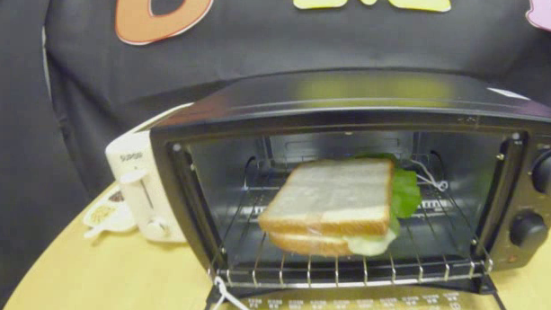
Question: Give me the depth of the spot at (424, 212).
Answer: 28 cm

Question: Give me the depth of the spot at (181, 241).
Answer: 34 cm

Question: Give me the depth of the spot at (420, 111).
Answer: 16 cm

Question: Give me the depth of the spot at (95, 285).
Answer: 29 cm

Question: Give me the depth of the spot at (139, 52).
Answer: 65 cm

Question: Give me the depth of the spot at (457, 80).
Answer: 28 cm

